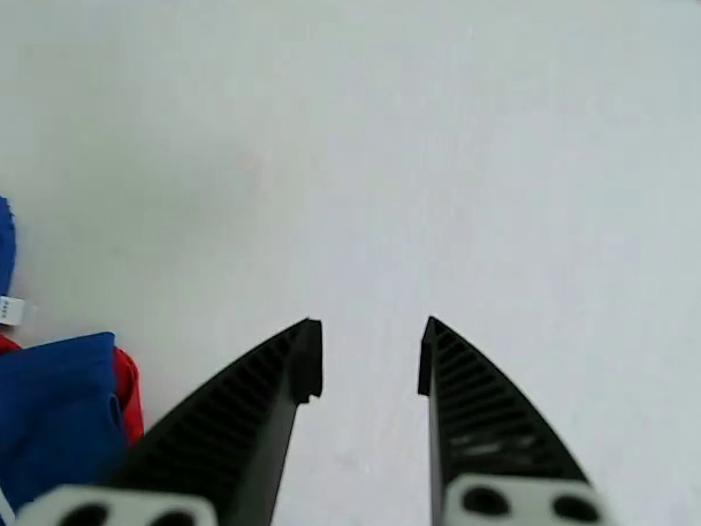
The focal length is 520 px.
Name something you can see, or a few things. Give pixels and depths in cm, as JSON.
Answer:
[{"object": "crumpled blue shirt", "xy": [47, 413], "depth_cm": 23.0}]

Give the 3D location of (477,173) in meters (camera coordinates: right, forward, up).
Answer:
(0.065, 0.271, 0.046)

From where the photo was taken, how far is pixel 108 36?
27.8 cm

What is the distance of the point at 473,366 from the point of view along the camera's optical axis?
0.110m

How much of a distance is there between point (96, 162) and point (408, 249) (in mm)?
169

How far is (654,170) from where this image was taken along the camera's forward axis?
269mm

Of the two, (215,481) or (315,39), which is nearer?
(215,481)

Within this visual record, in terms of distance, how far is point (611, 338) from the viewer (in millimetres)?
261

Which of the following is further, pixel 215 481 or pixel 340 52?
pixel 340 52

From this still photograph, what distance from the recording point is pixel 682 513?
0.253 meters

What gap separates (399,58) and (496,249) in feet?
0.365

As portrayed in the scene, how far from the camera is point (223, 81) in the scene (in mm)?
277

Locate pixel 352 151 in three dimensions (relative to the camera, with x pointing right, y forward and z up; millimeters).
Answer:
(1, 271, 58)

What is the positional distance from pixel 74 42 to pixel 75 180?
7.6 centimetres

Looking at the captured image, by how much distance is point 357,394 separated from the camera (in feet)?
0.847

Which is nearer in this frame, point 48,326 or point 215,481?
point 215,481

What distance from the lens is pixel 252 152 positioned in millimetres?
272

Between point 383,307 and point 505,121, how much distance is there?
115mm
